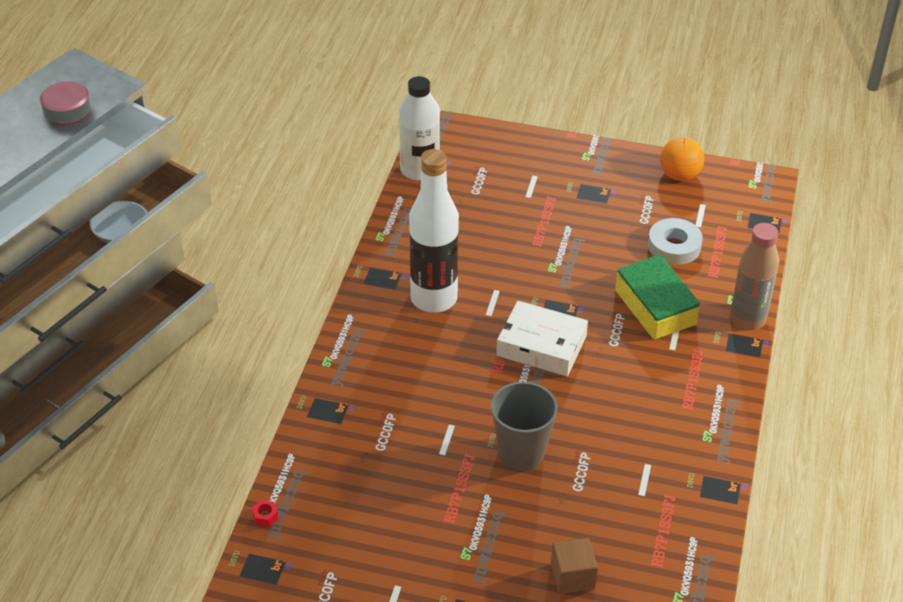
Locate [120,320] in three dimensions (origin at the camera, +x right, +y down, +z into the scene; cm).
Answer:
(-65.8, 3.9, 305.9)

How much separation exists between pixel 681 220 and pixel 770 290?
202 mm

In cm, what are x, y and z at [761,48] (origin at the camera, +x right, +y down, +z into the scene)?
(75.8, -61.6, 375.3)

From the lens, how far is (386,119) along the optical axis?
11.640 feet

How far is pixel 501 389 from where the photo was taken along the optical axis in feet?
5.745

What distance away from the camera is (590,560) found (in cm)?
163.7

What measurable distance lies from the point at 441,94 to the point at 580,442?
6.347ft

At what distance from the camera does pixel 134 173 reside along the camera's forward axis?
2.727 metres

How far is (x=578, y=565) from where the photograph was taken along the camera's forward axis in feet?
5.356

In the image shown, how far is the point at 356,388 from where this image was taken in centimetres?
186.1

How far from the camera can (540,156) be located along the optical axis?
2.174 m

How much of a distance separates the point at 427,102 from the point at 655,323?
0.438m

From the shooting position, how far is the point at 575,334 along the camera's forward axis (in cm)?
188.7

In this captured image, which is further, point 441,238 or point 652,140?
point 652,140

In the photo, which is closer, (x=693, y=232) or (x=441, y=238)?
(x=441, y=238)

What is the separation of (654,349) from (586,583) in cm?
37.3

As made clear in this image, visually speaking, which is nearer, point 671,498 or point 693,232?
point 671,498
